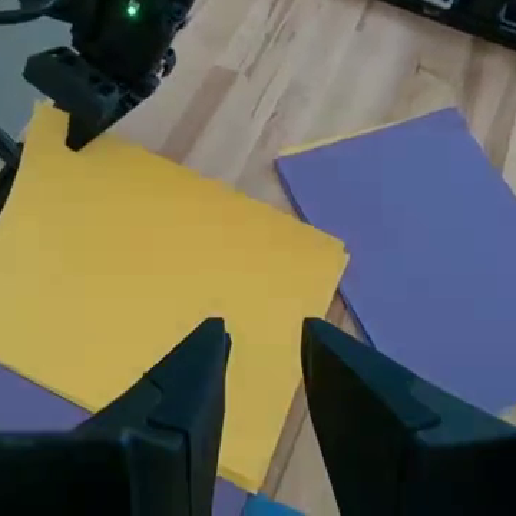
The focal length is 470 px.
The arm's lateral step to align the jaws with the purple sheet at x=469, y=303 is 8.9 inches right.
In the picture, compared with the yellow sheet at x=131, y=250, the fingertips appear lower.
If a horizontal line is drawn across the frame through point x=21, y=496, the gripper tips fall above it.
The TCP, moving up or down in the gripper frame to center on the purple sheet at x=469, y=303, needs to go 5.3 inches down.
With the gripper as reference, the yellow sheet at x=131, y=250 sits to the left.
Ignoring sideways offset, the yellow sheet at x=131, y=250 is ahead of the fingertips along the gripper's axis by 12.6 inches.
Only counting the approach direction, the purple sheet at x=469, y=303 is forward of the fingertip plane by 12.4 inches.
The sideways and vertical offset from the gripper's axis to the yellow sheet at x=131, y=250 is 4.0 inches left and 3.3 inches down.
